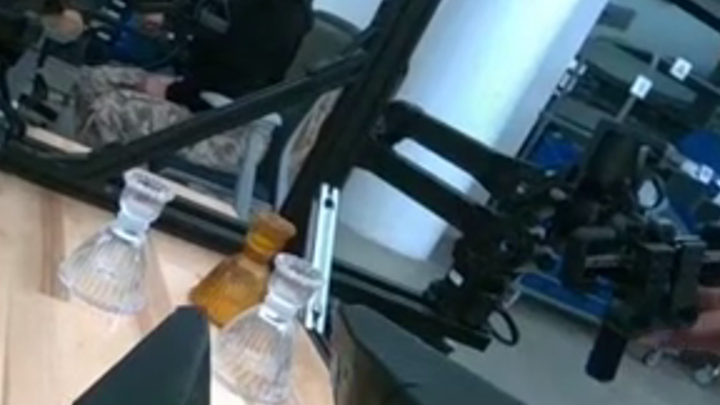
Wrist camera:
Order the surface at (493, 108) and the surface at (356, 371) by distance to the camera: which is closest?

the surface at (356, 371)

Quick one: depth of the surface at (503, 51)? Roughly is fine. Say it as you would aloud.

four hundred fifty-six centimetres

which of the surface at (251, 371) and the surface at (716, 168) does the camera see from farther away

the surface at (716, 168)

